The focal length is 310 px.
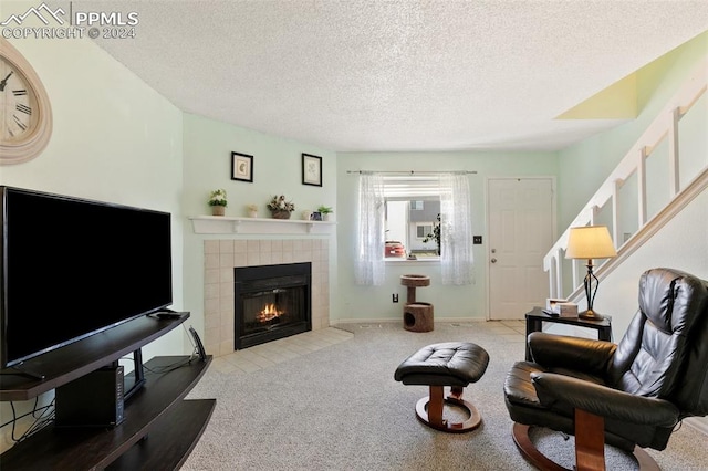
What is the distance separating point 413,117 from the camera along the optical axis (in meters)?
3.12

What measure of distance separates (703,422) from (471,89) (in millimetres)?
2657

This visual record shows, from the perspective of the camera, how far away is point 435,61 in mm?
2127

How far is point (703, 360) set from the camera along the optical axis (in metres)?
1.30

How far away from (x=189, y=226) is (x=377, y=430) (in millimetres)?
2410

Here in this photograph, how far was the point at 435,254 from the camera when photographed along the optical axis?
4625 millimetres

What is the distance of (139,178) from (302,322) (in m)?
2.38

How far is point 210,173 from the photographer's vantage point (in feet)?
10.3

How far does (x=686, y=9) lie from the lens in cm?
168

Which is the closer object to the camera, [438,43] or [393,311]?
[438,43]

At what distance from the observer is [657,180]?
2.90 m

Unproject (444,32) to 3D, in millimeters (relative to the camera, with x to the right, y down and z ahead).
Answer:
(527, -1186, 1829)

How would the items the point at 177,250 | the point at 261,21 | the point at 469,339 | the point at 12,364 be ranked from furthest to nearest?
1. the point at 469,339
2. the point at 177,250
3. the point at 261,21
4. the point at 12,364

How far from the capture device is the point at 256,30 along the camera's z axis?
1806mm

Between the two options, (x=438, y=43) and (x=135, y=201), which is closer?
(x=438, y=43)

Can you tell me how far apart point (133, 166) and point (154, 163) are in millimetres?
290

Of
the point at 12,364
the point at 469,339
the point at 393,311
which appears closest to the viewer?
the point at 12,364

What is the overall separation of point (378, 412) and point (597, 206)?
8.52 ft

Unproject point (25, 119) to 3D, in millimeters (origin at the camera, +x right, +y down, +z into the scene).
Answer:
(-1515, -534, 1445)

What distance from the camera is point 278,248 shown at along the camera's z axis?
3.69 m

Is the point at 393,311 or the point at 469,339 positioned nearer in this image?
the point at 469,339

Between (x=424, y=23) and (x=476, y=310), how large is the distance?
3678 mm

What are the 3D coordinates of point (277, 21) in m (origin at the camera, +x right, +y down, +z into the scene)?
(-0.43, -1.18, 1.73)
